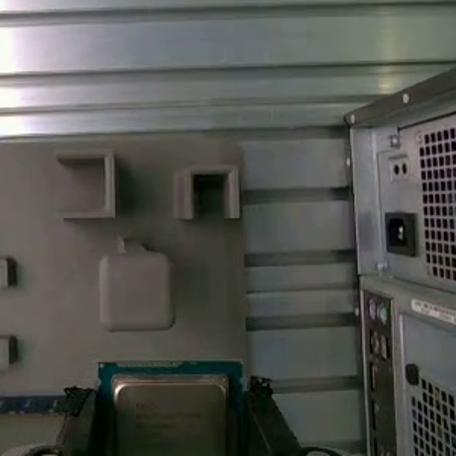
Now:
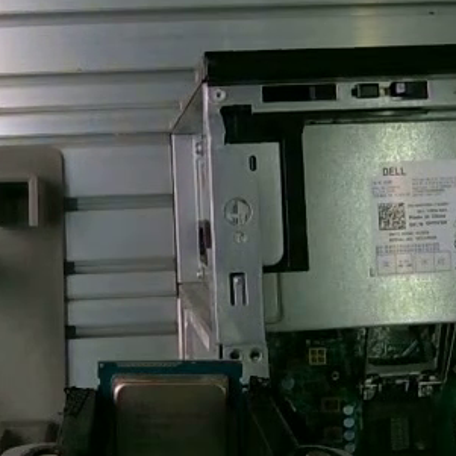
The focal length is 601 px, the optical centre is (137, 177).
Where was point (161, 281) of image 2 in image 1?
[338, 272]
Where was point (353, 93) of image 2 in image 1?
out of view
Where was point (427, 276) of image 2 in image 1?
out of view
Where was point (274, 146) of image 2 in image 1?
out of view
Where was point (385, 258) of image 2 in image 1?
out of view
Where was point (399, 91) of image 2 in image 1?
out of view
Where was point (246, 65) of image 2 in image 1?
out of view
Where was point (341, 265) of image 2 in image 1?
out of view
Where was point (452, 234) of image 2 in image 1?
out of view
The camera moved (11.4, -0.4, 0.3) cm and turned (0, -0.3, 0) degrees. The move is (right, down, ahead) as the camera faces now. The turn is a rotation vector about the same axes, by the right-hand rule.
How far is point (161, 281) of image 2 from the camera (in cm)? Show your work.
In image 1: (338, 272)
Lens distortion: small
With the camera's turn undone = (338, 272) rotated by (0, 0.3, 0) degrees = (342, 272)
Disparity in x = 342 - 161 = 181 px
Pixels from centre = 342 - 137 = 205 px
Depth = (focal length * move right - pixels from centre * move ahead) / disparity = (601 * 11.4 - 205 * 0.3) / 181 = (6851.4 - 61.5) / 181 = 6789.9 / 181 = 37.5 cm
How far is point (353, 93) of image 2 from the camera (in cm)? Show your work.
In image 1: out of view, so can't triangulate
Depth ~ 21.5 cm
